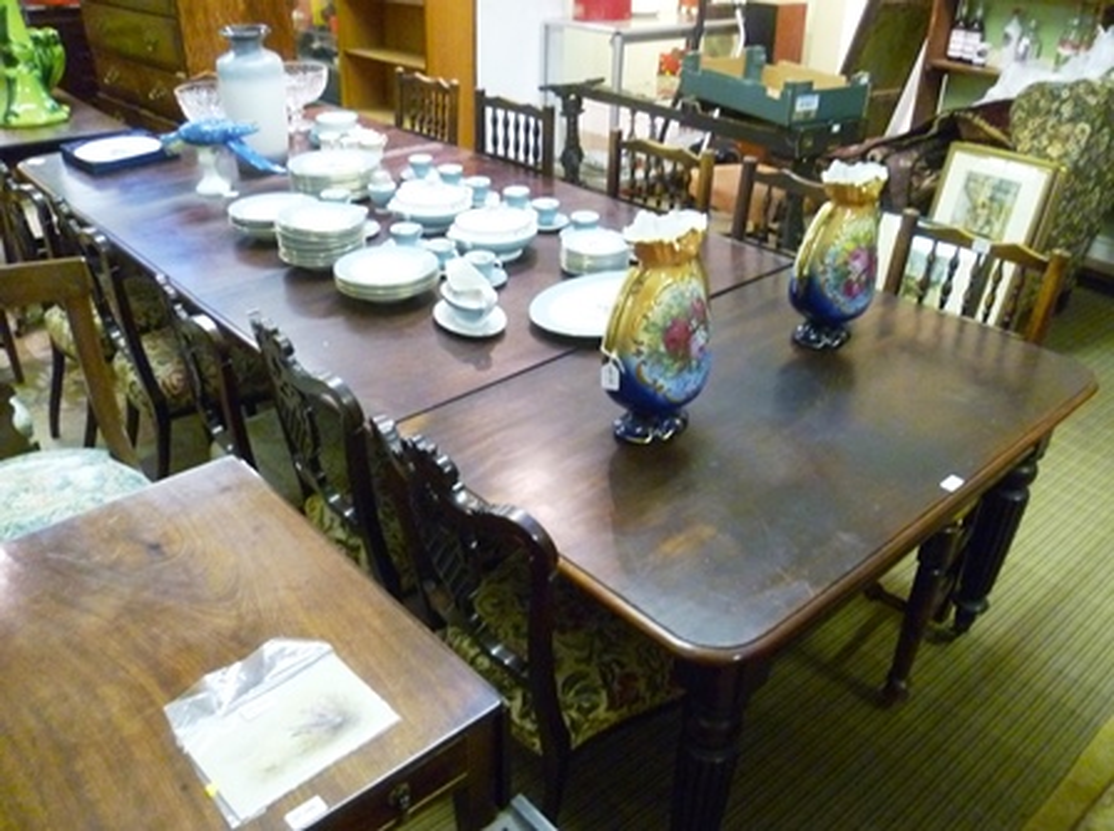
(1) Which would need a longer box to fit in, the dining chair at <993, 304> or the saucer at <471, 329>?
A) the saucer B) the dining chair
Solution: B
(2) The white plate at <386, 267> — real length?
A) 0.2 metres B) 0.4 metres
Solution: A
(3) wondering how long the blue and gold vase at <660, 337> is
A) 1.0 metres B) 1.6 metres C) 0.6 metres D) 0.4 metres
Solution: D
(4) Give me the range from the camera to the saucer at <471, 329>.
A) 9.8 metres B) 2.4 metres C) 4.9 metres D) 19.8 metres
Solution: B
